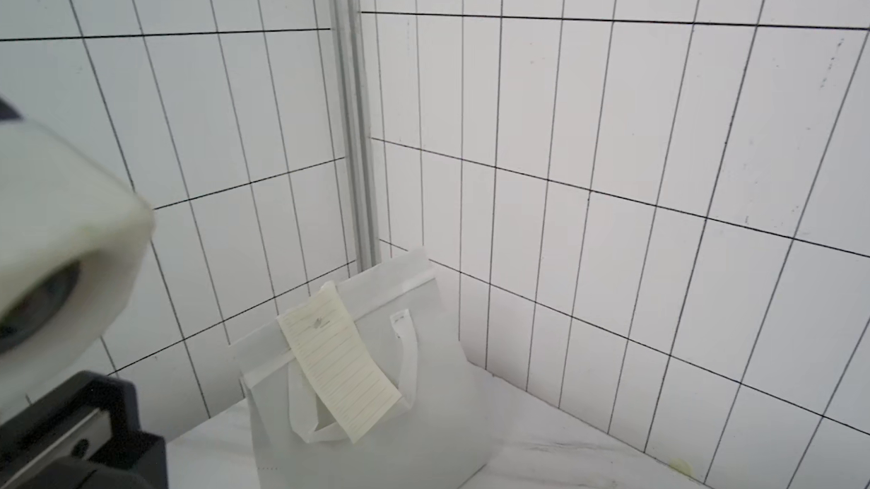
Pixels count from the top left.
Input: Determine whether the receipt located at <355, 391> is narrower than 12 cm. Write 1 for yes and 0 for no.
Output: 1
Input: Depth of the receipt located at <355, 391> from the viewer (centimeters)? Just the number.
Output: 45.9
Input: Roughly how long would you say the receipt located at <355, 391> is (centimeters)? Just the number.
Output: 12.5
